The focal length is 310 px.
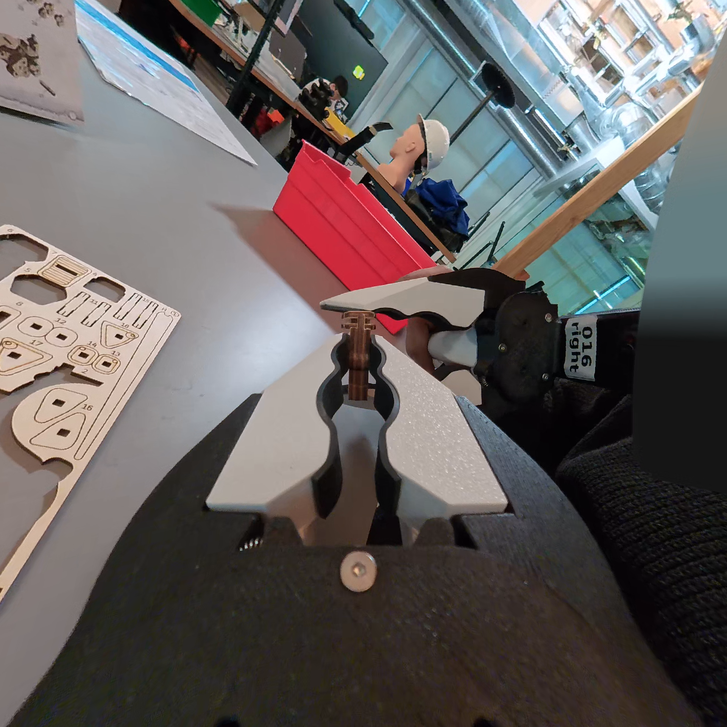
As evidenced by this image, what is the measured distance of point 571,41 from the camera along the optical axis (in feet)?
10.72

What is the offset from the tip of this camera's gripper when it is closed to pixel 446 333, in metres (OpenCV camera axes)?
(0.062, -0.007, 0.072)

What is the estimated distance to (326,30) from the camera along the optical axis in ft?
15.48

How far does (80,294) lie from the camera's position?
0.547ft

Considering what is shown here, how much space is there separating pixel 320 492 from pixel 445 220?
1.79 metres

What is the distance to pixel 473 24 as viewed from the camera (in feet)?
13.04

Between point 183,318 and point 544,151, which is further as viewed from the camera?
point 544,151

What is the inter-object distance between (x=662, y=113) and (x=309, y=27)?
16.430 ft

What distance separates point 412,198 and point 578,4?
3514mm

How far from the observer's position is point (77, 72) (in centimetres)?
23.8

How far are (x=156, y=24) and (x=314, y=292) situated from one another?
2651 mm

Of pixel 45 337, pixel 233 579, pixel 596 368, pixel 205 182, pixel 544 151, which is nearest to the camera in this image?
pixel 233 579

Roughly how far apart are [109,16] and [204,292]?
0.64 metres

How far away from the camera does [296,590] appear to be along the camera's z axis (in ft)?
0.16

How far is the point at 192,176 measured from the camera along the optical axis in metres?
0.35

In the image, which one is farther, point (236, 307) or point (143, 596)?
point (236, 307)

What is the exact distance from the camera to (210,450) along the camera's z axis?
7.6cm

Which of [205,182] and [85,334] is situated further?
[205,182]

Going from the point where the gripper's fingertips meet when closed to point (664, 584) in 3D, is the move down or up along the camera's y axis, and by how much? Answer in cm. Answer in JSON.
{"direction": "down", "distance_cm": 12.7}

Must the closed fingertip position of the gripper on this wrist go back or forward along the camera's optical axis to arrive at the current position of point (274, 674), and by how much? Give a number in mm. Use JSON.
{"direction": "back", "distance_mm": 113}

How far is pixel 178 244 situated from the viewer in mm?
256

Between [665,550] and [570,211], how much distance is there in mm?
2981

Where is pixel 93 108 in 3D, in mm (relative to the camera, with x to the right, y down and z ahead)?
(-262, -248, 296)

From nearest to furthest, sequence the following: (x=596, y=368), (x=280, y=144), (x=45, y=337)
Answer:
(x=45, y=337) → (x=596, y=368) → (x=280, y=144)

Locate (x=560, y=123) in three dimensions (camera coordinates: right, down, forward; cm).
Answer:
(258.5, -314.5, 399.3)

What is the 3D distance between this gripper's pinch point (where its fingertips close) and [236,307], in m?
0.15

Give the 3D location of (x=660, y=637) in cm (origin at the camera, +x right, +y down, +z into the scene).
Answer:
(14.3, 13.2, 14.7)
